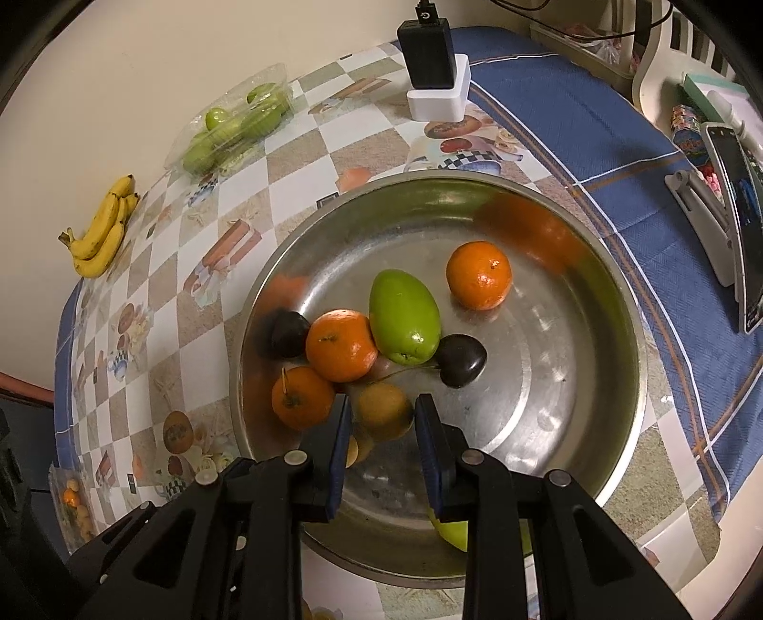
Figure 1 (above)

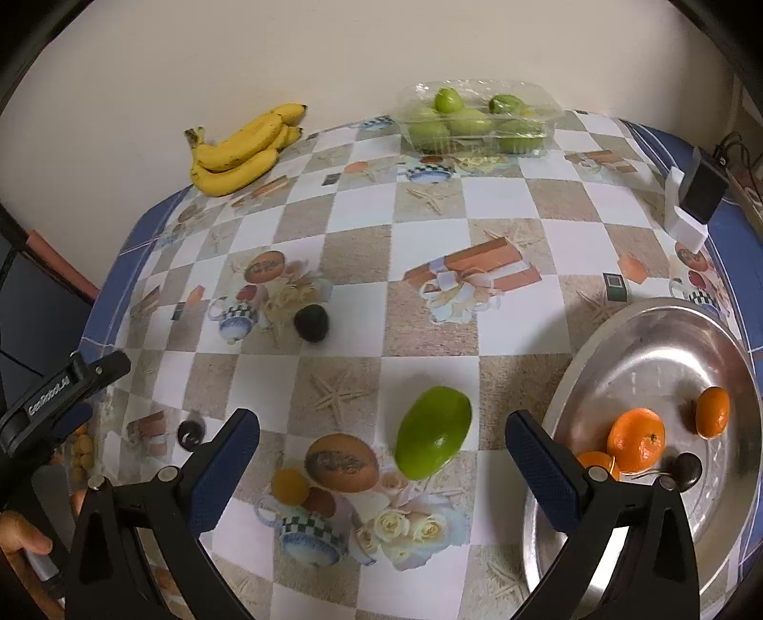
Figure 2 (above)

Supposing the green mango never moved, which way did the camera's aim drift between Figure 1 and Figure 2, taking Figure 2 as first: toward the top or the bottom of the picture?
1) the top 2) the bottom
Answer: 2)
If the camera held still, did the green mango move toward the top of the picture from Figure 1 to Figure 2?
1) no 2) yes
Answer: 1)
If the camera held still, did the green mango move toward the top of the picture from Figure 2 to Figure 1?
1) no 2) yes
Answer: 2)
